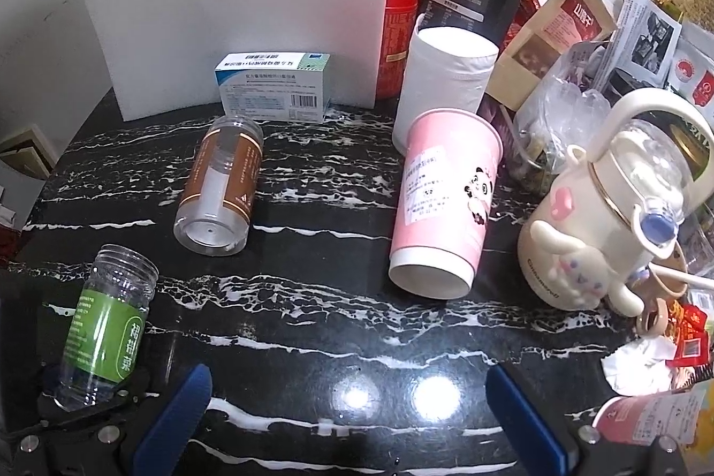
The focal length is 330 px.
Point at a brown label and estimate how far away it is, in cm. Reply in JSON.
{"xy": [243, 178], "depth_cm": 24.8}
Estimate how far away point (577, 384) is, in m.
0.224
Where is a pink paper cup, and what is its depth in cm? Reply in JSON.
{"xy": [447, 206], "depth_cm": 21.5}
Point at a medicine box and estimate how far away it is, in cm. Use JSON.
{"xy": [273, 86], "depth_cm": 31.0}
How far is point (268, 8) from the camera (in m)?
0.256
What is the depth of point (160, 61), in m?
0.300
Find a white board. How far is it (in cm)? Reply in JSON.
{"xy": [243, 3], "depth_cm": 24.8}
